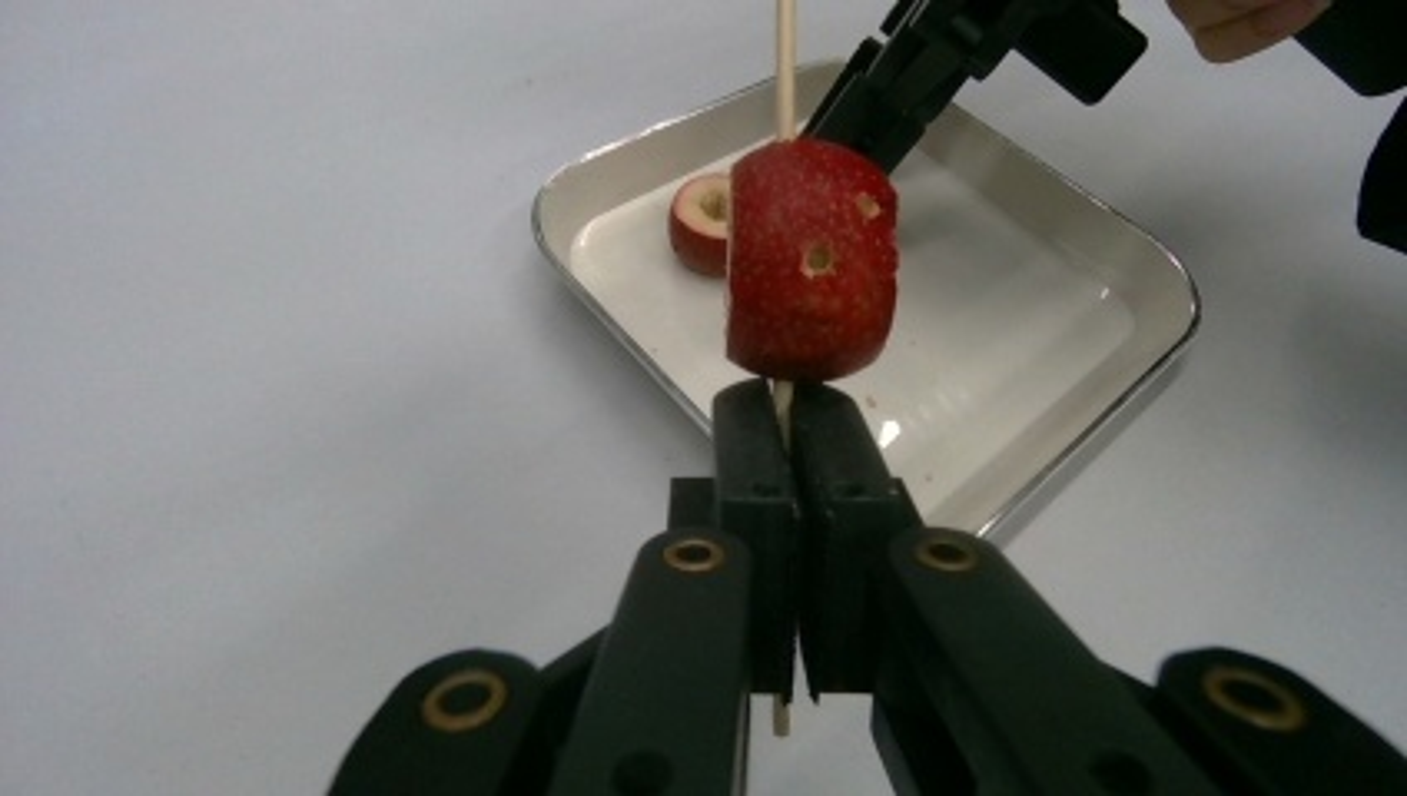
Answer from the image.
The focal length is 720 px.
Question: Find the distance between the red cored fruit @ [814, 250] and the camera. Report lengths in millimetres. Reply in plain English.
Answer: I'd say 89 mm.

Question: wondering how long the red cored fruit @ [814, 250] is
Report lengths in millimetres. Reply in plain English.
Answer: Looks like 31 mm.

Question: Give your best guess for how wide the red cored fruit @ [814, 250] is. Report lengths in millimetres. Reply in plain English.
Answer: Approximately 21 mm.

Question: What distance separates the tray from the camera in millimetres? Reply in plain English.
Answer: It's roughly 215 mm from the lens.

